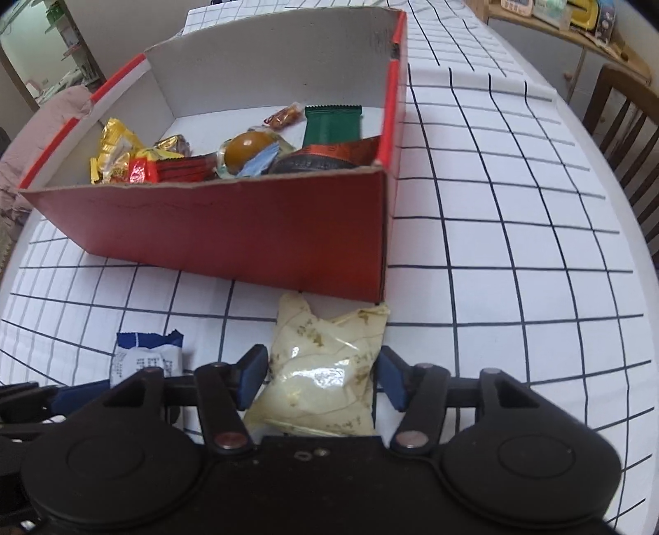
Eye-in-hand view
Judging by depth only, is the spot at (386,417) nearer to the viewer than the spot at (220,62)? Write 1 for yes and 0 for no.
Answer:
1
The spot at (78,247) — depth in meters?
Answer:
0.251
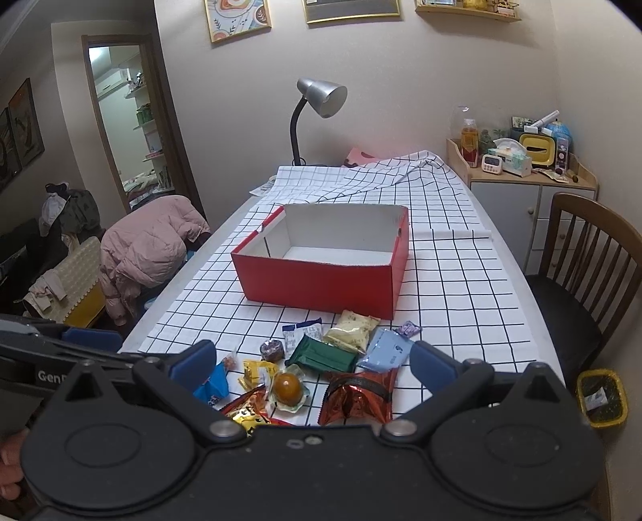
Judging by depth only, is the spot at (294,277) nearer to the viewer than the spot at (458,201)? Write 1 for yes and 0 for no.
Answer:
1
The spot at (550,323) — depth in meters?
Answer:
0.741
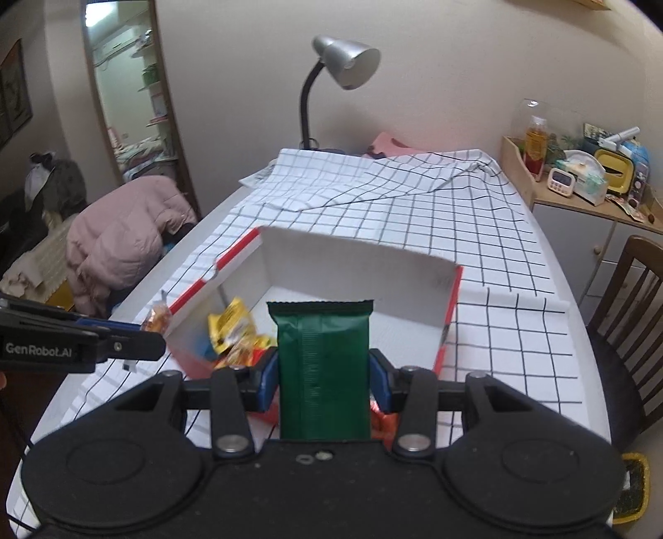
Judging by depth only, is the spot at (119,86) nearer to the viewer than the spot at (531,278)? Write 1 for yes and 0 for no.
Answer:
0
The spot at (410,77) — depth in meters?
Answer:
0.801
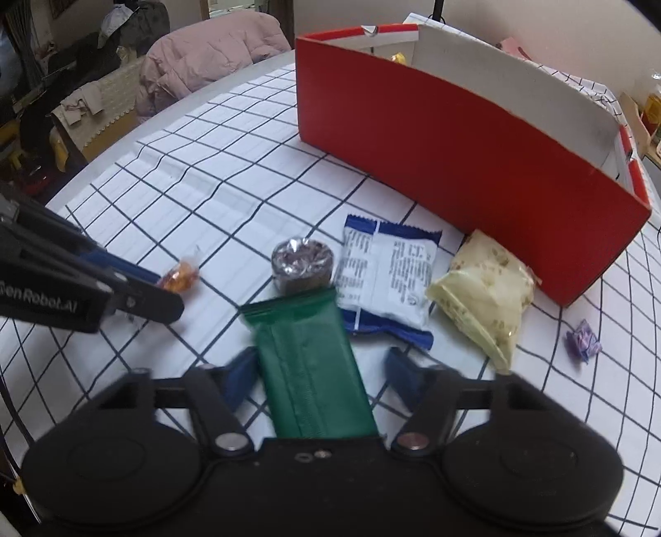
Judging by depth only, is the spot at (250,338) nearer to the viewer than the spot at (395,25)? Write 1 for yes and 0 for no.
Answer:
1
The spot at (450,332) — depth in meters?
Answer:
0.175
